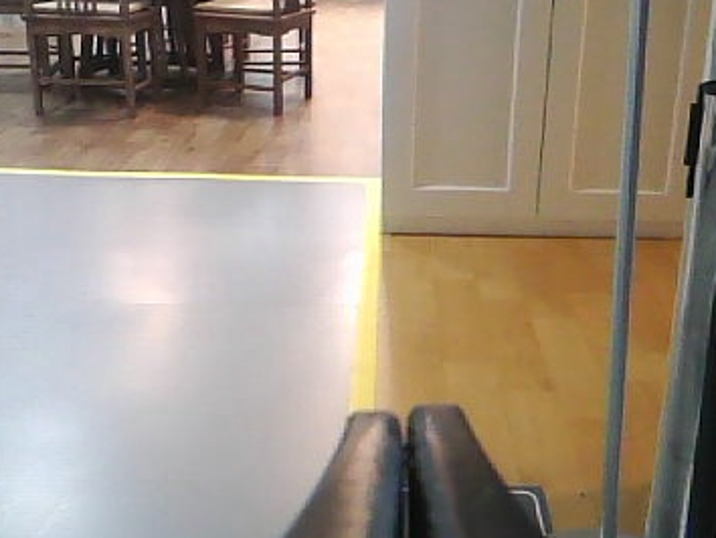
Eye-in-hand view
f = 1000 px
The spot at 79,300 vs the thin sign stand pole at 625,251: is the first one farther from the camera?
yep
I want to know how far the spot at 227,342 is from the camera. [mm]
It's 2114 mm away.
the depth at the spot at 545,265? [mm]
I'd estimate 2477 mm.
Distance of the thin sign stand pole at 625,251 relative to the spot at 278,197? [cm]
The distance is about 192.9 cm.
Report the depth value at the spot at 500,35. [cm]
It's 250.6 cm away.
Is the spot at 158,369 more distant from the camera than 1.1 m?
yep
